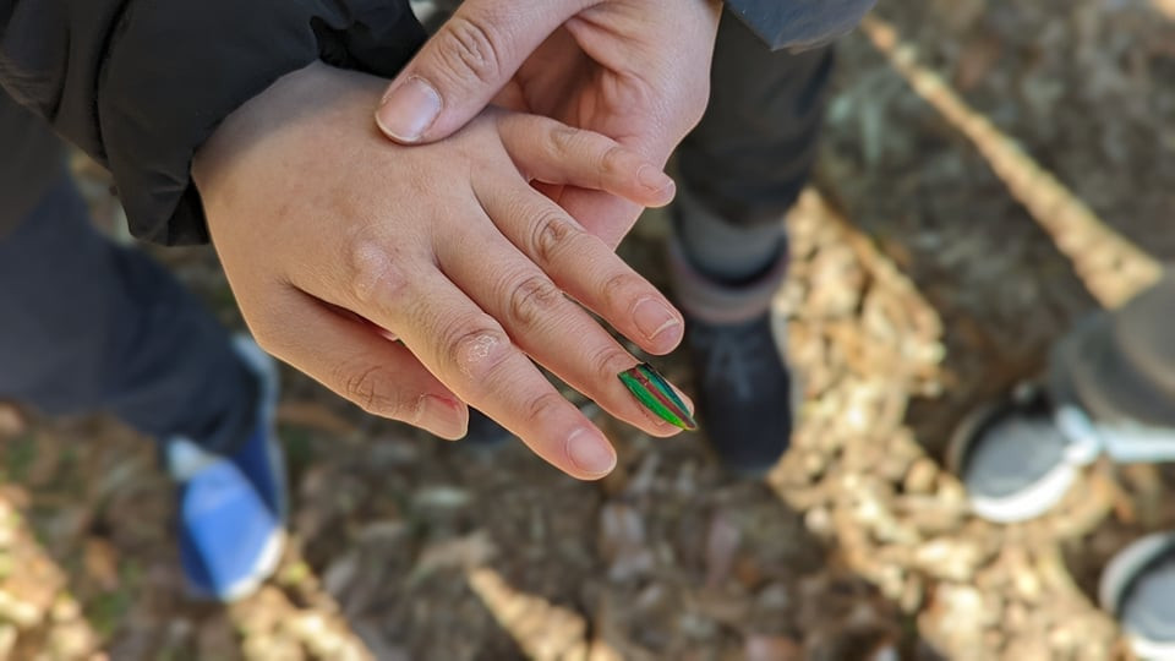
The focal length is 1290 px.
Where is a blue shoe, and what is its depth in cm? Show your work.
Pixel: (231, 500)
Edges: (217, 600), (256, 345)
Apparent size = √((256 − 217)² + (600 − 345)²) = 258 px
Actual size ≈ 22.0 cm
Distance from the camera = focal length × actual size ÷ apparent size = 1290 × 22.0 ÷ 258 = 110.0 cm
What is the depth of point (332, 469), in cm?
113.4
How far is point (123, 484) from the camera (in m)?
1.127
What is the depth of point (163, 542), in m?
1.109
